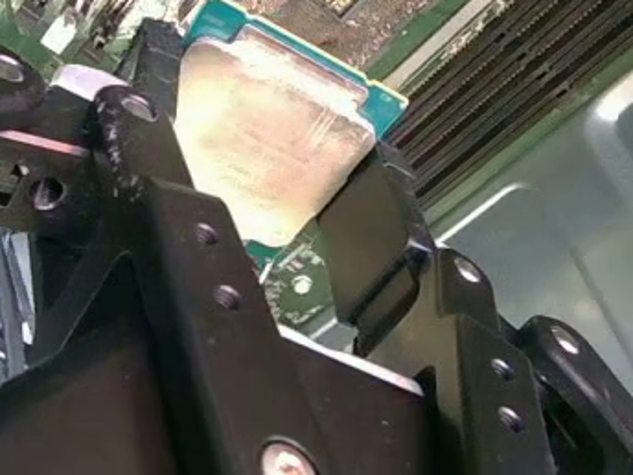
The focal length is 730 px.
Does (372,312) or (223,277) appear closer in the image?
(223,277)

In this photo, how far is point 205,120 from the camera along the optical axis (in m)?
0.139

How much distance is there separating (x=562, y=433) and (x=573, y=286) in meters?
0.115

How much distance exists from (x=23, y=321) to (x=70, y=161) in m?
0.155

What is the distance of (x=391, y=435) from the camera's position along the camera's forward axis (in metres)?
0.086

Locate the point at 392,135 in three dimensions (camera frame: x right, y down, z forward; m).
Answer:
(0.025, -0.034, 0.246)

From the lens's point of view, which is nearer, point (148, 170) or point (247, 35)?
point (148, 170)

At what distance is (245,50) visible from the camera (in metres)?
0.132

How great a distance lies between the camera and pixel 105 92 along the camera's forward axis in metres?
0.108

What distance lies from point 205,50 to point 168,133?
0.030 metres

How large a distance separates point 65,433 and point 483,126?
0.683 feet

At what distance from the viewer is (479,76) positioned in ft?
0.773

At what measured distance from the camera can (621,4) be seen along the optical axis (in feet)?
0.731

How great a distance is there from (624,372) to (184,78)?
0.442ft

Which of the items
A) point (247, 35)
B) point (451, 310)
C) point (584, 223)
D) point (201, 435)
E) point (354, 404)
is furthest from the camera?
point (584, 223)

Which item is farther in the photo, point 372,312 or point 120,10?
point 120,10

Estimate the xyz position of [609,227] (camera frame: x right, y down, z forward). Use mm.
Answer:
(83, -4, 222)

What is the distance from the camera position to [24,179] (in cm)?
9.8

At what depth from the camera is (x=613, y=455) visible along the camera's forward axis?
10.6cm

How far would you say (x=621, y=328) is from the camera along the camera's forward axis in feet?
0.670

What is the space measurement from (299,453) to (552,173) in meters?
0.201

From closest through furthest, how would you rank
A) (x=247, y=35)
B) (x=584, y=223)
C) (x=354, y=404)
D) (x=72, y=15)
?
(x=354, y=404) → (x=247, y=35) → (x=72, y=15) → (x=584, y=223)

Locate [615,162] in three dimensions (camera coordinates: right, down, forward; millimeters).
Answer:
(90, -23, 233)
